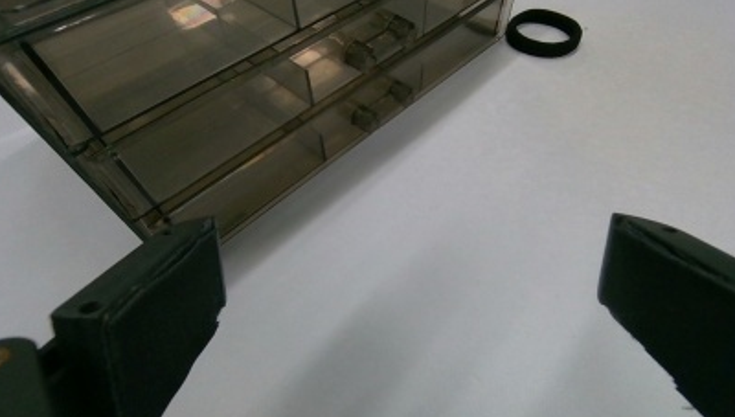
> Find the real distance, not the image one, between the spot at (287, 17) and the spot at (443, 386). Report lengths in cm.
~13.8 cm
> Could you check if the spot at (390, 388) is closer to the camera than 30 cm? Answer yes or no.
yes
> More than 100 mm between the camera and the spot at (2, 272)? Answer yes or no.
yes
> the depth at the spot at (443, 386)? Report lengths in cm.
The camera is 14.1 cm from the spot at (443, 386).
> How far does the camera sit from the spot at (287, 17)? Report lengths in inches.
5.2 in.
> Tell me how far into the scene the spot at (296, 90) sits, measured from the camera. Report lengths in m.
Somewhere near 0.155 m.
